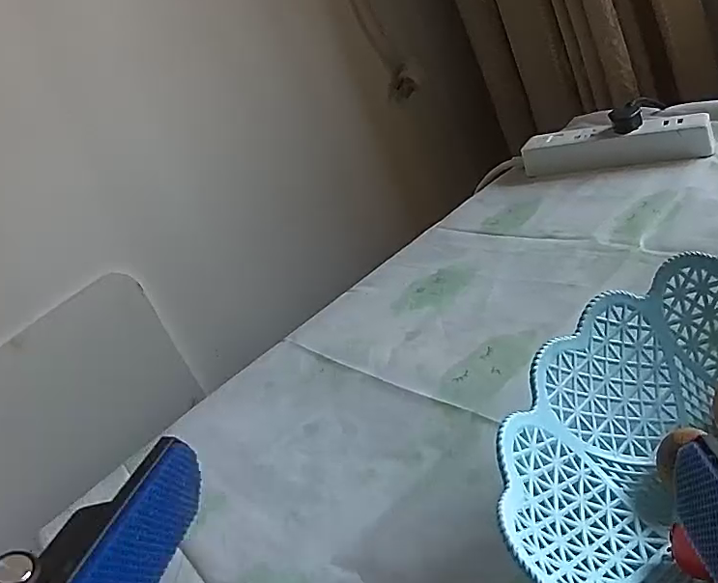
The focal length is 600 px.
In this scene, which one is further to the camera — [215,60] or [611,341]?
[215,60]

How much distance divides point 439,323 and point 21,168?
0.490m

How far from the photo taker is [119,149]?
635 mm

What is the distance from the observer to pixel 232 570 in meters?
0.262

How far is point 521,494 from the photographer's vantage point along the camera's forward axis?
179 millimetres

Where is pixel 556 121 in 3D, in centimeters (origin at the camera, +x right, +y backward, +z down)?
(29.6, -84.6, -26.1)

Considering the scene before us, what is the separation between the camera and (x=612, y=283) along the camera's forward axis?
345mm

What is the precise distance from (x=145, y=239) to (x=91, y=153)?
0.120 metres

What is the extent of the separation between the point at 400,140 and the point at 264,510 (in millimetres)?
659

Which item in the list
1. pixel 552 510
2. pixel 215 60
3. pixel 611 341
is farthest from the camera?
pixel 215 60

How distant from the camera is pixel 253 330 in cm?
75.9

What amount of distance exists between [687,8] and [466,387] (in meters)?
0.675

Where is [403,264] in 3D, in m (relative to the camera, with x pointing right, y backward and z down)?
(0.037, -0.493, -0.022)

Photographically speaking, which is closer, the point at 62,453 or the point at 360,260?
the point at 62,453

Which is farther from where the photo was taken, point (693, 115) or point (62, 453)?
point (62, 453)

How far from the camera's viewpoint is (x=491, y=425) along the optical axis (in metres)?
0.282

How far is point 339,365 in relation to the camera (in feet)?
1.284

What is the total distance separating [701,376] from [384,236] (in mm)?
650

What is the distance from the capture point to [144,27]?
62.7cm

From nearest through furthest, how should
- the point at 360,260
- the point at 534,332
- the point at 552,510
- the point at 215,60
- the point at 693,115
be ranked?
the point at 552,510
the point at 534,332
the point at 693,115
the point at 215,60
the point at 360,260

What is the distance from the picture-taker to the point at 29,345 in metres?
0.594

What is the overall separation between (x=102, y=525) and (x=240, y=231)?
2.190 ft

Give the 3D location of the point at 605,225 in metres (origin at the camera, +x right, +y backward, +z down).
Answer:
(0.180, -0.409, -0.049)
